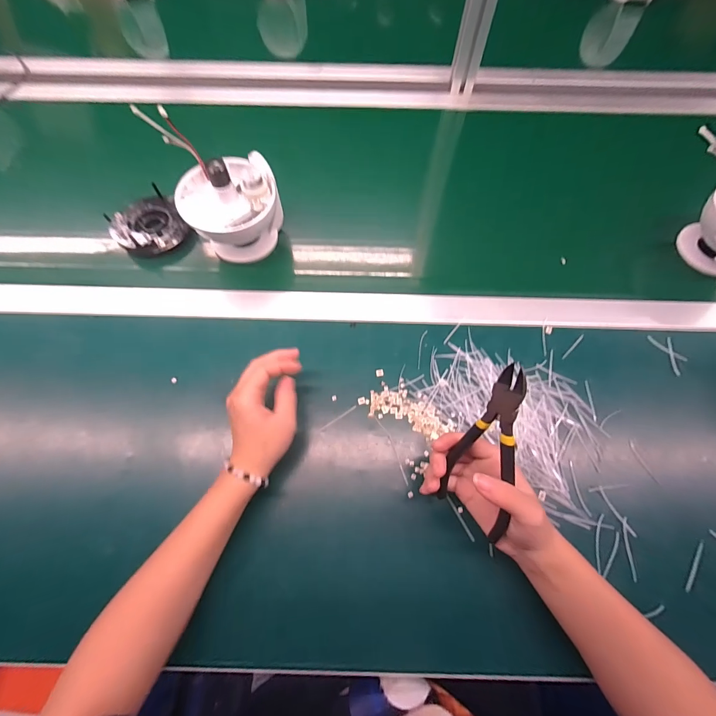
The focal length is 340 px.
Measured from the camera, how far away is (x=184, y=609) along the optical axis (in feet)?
0.909

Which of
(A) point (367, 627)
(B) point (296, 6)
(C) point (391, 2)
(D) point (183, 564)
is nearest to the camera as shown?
(D) point (183, 564)

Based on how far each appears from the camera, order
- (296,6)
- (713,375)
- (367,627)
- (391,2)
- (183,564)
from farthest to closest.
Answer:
(391,2) > (296,6) > (713,375) > (367,627) > (183,564)

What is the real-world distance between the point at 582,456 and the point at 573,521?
6.8 centimetres

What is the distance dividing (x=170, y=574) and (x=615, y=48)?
53.14 inches

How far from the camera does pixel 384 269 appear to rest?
47.2 centimetres

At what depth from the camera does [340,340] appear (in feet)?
1.377

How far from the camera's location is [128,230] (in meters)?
0.462

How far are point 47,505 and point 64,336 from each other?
196mm

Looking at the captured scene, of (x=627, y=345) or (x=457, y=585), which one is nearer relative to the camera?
(x=457, y=585)

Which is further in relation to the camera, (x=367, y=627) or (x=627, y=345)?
(x=627, y=345)

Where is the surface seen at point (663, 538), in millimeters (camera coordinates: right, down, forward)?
(303, 179, 334)

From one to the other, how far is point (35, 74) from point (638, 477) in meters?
1.186

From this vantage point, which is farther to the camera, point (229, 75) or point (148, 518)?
point (229, 75)

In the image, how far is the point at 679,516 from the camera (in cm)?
34.4

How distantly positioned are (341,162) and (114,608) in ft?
3.500

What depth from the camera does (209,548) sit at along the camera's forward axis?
28.7 centimetres

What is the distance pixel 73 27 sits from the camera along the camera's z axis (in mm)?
1293

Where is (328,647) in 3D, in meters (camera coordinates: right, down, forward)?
(-0.027, 0.266, 0.308)

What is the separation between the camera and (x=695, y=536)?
0.336 metres

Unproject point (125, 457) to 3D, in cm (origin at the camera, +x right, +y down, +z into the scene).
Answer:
(-25.0, 10.7, 36.1)

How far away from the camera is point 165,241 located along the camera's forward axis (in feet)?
1.517

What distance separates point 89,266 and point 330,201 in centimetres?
75.1
